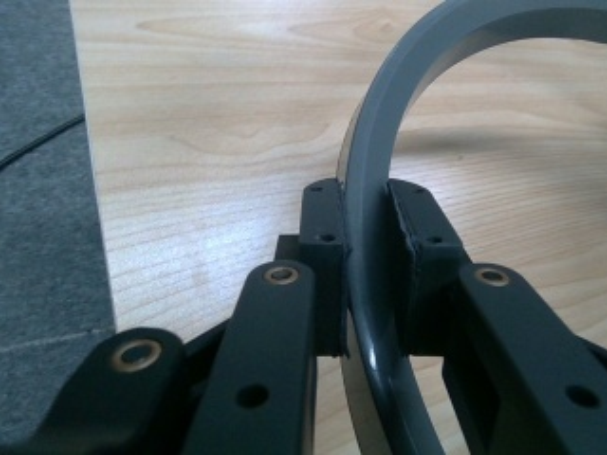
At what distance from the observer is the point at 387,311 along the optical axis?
92 millimetres

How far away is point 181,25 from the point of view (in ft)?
0.692

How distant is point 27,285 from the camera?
28.68 inches

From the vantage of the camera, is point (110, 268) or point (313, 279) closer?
point (313, 279)

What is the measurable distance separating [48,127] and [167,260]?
80.3 centimetres

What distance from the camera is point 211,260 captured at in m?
0.177

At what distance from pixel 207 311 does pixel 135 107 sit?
0.098 m

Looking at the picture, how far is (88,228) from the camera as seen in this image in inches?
30.66

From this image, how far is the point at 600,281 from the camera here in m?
0.222

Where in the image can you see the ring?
(376, 190)

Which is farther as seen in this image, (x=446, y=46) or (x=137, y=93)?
(x=137, y=93)

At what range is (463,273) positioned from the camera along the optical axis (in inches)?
2.93

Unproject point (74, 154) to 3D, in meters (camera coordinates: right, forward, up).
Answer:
(-0.430, 0.818, 0.138)

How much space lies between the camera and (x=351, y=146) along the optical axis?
4.25 inches

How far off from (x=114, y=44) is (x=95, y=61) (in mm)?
13

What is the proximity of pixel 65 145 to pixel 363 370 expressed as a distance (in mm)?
885

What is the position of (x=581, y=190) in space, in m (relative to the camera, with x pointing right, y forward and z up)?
(0.173, 0.241, 0.023)

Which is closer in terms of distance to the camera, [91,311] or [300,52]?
[300,52]
